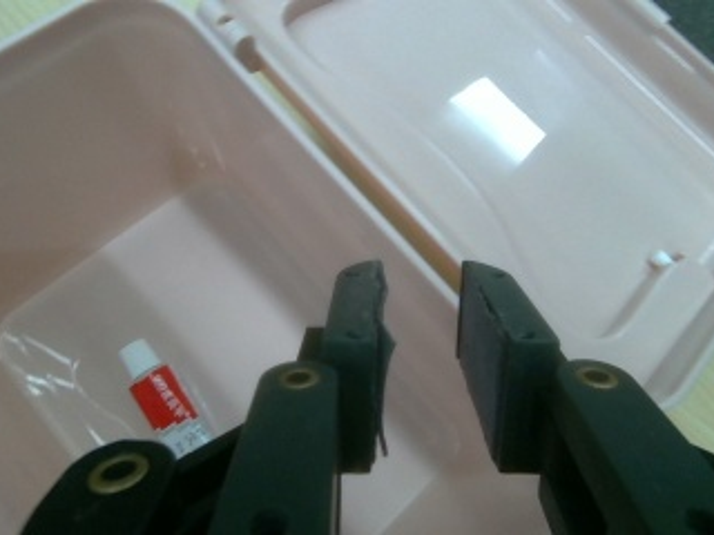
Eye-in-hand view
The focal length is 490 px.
camera range gap the small white tube @ x=166, y=402 over pixel x=485, y=123: 1.2 inches
farther one between pixel x=293, y=458 and pixel x=603, y=103: pixel x=603, y=103
pixel x=681, y=195 vs pixel x=25, y=299 farther: pixel x=25, y=299
depth margin pixel x=242, y=290 over pixel x=295, y=183: 3.0 inches
true distance the small white tube @ x=166, y=402 to pixel x=295, y=183: 4.9 inches
pixel x=681, y=195 to pixel x=293, y=458 dist: 8.2 inches
distance pixel x=603, y=103 to pixel x=485, y=123: 2.2 inches
